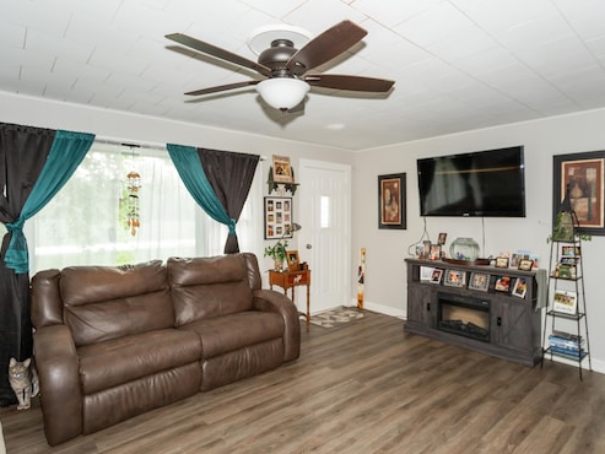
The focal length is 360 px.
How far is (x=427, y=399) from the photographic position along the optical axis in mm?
2882

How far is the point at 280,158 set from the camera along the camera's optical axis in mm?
4751

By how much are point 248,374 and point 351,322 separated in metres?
2.02

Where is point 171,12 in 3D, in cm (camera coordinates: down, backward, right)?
(-107, -183, -65)

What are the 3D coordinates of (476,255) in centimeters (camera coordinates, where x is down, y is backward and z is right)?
(33, -419, 203)

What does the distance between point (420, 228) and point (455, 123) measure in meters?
1.51

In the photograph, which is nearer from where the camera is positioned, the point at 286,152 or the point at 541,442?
the point at 541,442

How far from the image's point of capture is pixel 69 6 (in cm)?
179

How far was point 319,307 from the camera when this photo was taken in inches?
210

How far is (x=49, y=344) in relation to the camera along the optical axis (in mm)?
2477

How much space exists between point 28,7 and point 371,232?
459 centimetres

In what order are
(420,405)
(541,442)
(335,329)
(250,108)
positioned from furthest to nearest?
(335,329) → (250,108) → (420,405) → (541,442)

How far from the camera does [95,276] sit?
3.08 meters

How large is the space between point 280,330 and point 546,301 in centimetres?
274

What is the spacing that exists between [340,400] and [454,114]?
2.87m

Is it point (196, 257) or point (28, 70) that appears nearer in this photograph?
point (28, 70)

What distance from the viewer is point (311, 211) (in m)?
5.18

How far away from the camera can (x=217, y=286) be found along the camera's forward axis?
3.69 m

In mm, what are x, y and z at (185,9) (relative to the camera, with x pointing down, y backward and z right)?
(-1066, -1795, -568)

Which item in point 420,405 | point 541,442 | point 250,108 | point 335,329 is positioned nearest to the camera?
point 541,442

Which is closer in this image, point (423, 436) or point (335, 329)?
point (423, 436)

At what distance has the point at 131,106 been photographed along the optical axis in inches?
134

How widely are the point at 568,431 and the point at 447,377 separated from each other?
3.19 feet
